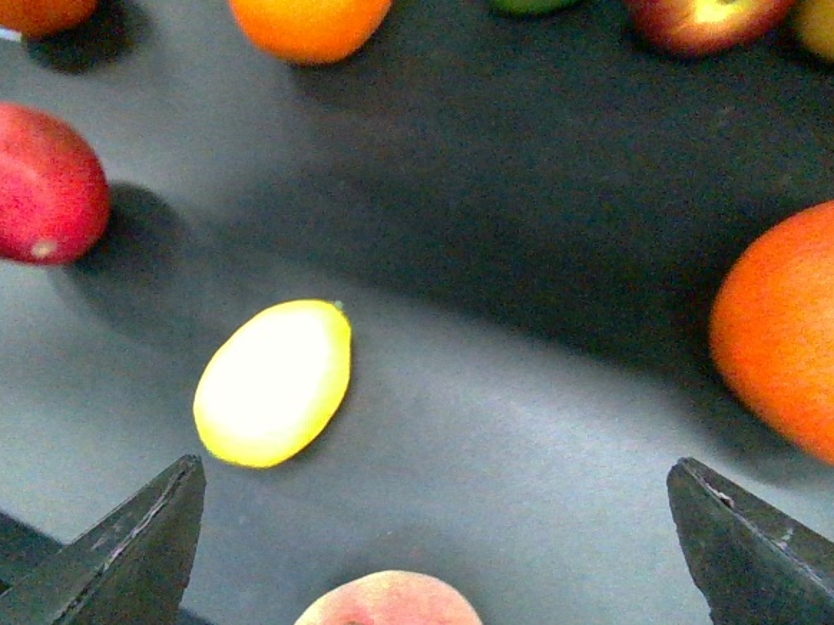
Does the lemon need moving right or left to be centred horizontally in the frame?
A) left B) right
Answer: B
In the camera view, which way is the orange fruit located at (304, 32) from the rounder orange located at (36, 25): left or right?
A) left B) right
Answer: B
Gripper should close in on the rounder orange located at (36, 25). Down or up in the image?
A) down B) up
Answer: B
The lemon won't move. To reach it, does the rounder orange located at (36, 25) go up or down in the image?
A) up B) down
Answer: B
Does pushing the gripper 20 cm ahead make its fingertips undershoot the rounder orange located at (36, 25)?
A) No B) Yes
Answer: B
